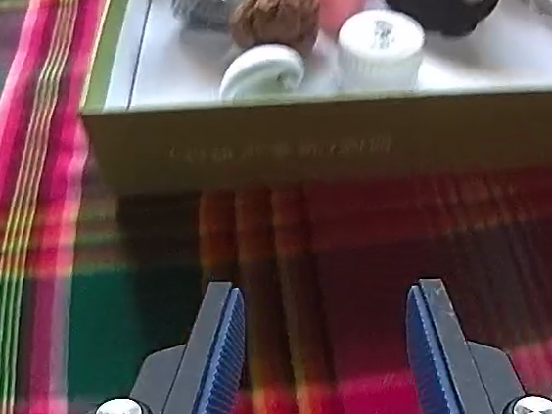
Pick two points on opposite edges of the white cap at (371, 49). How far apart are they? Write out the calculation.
Real size ≈ 2.6 cm
Endpoints: (338, 49), (423, 49)
Size in the image = 423 − 338 = 85 px
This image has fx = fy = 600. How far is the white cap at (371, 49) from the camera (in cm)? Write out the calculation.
Depth = focal length × real size ÷ size in the image = 600 × 2.6 ÷ 85 = 18.4 cm
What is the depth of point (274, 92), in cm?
17.3
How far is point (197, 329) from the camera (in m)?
0.10
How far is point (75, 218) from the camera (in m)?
0.17
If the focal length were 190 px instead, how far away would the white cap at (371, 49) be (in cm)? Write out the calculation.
Depth = focal length × real size ÷ size in the image = 190 × 2.6 ÷ 85 = 5.8 cm
